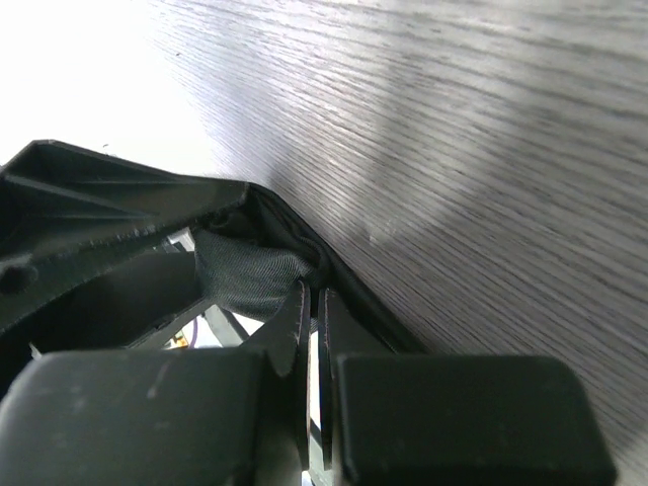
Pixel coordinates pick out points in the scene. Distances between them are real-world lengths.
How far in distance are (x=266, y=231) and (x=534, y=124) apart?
107mm

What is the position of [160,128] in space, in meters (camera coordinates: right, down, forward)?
(-0.118, -0.082, 0.283)

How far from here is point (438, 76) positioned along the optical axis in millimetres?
75

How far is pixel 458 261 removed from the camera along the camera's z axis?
93 mm

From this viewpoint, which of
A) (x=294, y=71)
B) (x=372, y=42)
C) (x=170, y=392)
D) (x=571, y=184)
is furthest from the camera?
(x=294, y=71)

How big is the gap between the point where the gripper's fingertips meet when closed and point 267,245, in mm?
26

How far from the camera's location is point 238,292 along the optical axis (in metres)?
0.151

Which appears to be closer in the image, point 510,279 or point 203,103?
point 510,279

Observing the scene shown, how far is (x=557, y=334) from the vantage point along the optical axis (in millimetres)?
79

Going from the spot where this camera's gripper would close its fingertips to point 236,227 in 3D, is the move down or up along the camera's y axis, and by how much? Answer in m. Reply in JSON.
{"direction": "up", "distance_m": 0.024}

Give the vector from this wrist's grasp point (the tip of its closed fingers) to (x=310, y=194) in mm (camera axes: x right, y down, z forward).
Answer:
(-3, -35, -10)

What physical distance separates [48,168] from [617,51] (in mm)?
170

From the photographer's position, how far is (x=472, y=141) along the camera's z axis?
0.076 metres

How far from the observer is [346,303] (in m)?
0.142

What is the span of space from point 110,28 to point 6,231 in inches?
8.47

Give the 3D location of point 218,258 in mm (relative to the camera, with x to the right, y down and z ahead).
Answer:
(-40, 6, 149)

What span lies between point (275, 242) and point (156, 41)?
0.138 metres

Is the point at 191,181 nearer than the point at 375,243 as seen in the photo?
No

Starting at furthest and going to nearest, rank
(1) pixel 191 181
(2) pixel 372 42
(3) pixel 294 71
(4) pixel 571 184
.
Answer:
(1) pixel 191 181 → (3) pixel 294 71 → (2) pixel 372 42 → (4) pixel 571 184

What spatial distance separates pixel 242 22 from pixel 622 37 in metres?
0.109

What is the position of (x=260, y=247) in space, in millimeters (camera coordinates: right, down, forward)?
(-24, 2, 145)

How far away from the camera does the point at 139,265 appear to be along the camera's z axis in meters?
0.185

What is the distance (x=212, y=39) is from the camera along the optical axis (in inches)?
5.92

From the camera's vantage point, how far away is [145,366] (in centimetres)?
3.4

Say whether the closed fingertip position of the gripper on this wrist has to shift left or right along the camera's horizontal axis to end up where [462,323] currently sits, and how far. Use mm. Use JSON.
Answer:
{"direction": "right", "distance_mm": 38}

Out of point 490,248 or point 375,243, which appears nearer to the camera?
point 490,248

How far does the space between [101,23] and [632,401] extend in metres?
0.367
